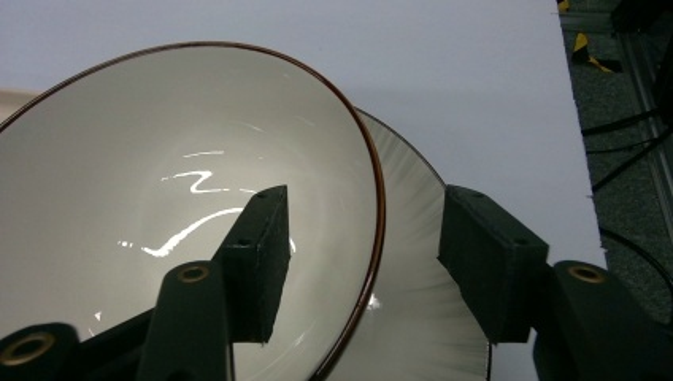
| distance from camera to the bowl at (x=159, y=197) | 138mm |
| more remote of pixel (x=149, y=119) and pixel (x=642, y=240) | pixel (x=642, y=240) |
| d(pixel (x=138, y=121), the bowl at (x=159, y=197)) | 33mm |
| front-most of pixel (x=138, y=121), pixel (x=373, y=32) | pixel (x=138, y=121) |
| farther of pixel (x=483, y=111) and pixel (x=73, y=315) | pixel (x=483, y=111) |
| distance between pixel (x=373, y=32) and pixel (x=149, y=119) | 143mm |
